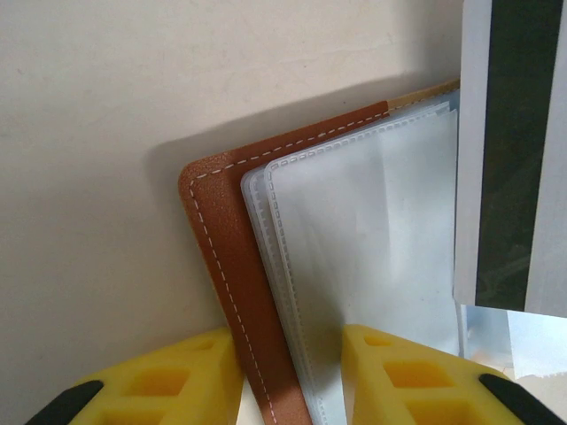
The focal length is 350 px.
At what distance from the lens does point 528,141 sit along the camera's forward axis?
82mm

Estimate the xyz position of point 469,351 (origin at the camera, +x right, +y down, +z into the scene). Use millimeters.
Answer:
(65, 48, 120)

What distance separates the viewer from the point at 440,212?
0.323ft

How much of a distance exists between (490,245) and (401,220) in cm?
2.7

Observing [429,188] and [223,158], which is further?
[429,188]

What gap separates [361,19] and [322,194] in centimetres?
4.8

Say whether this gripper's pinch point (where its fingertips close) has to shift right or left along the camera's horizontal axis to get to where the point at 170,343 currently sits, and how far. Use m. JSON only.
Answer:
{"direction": "left", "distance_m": 0.029}

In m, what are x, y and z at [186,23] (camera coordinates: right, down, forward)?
(-0.020, -0.040, 0.073)

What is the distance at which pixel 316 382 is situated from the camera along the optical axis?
9.2 cm

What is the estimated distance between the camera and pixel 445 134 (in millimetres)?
93

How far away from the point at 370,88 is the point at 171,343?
83 mm

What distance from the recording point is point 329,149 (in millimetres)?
78

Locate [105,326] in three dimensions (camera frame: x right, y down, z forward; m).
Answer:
(-0.040, 0.026, 0.077)

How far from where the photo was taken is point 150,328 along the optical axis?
3.21 inches

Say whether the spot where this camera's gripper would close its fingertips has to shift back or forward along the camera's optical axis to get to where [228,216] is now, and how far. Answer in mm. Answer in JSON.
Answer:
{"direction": "back", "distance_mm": 18}

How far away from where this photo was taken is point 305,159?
7.6cm

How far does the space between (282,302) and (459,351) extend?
72mm

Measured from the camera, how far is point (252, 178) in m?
0.072

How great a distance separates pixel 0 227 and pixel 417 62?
108 mm

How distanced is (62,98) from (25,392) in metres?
0.062

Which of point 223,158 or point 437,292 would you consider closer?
point 223,158

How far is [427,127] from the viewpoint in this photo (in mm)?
89

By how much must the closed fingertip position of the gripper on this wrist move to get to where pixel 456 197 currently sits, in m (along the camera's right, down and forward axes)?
(0.047, -0.039, 0.003)

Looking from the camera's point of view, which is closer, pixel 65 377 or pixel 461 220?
pixel 65 377

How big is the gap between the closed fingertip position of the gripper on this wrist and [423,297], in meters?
0.041
